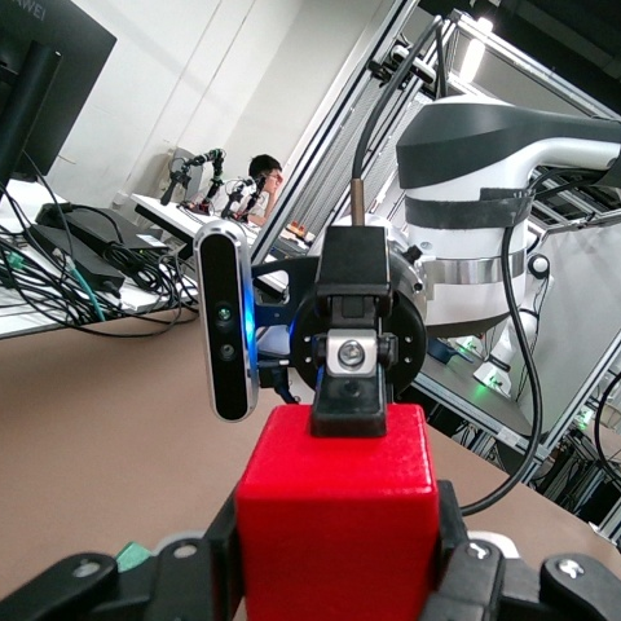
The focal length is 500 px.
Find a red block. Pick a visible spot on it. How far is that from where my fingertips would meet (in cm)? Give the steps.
Where the fingertips would meet: at (343, 505), depth: about 16.4 cm
Red block: at (335, 511), depth: about 11.5 cm
Forward = object depth - fingertip depth = 11.5 - 16.4 = -4.9 cm
Right of the fingertips: about 0.1 cm
Down from the fingertips: about -1.7 cm
Distance = sqrt(forward^2 + right^2 + down^2) = sqrt((-4.9)^2 + 0.1^2 + (-1.7)^2) = 5.2 cm
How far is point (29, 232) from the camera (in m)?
0.841
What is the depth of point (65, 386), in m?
0.606
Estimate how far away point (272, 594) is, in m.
0.121
